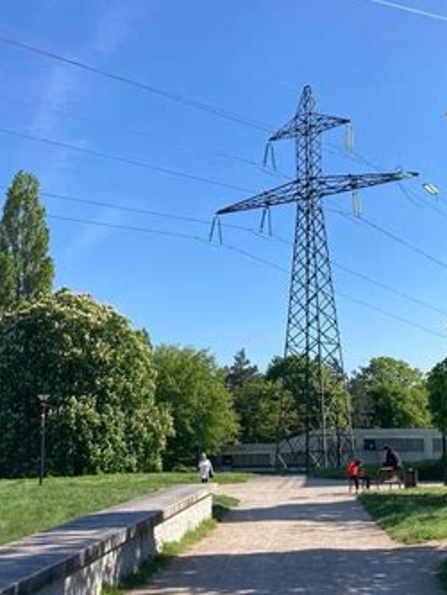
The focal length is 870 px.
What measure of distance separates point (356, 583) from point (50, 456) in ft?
111

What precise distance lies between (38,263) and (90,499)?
41362 millimetres

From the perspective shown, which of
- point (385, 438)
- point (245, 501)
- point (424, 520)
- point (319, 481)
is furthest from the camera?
point (385, 438)

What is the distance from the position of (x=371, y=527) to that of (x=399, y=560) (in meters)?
5.15

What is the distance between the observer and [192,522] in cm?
1727

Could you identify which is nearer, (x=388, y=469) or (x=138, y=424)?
(x=388, y=469)

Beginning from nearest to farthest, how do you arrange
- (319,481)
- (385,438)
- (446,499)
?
(446,499) → (319,481) → (385,438)

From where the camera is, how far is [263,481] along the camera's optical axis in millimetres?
43651

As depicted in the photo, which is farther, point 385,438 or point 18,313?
point 385,438

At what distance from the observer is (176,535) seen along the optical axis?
1523 centimetres

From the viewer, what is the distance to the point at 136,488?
21.8 meters

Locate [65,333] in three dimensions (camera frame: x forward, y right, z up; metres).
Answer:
(44.59, -7.85, -1.80)

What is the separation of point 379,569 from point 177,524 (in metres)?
4.68

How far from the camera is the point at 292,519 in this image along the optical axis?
20.3m

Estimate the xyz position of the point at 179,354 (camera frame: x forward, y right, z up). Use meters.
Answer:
(72.42, -3.54, -4.72)

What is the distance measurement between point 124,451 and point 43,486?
2010 centimetres

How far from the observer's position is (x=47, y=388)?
44141 mm

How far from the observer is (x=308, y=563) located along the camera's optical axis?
12.5 metres

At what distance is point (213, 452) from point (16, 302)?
84.3ft

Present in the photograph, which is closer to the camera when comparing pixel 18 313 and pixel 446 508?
pixel 446 508

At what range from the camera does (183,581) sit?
36.5ft

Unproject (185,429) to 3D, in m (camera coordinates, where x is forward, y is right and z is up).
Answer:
(66.60, -2.86, -10.03)

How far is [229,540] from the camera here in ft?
53.0
